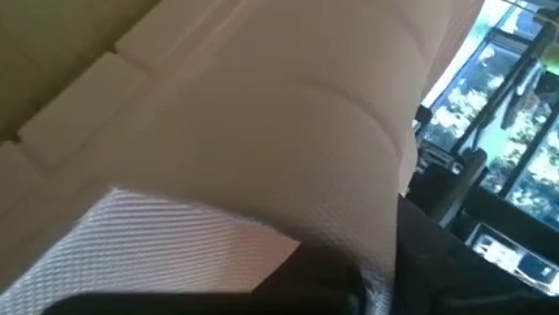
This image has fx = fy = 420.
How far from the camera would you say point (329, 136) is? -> 89 millimetres
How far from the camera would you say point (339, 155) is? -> 88 millimetres
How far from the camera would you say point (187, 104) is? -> 95 millimetres
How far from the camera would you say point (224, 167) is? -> 86 millimetres
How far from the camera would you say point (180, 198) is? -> 84 millimetres
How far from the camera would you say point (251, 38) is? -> 101 millimetres
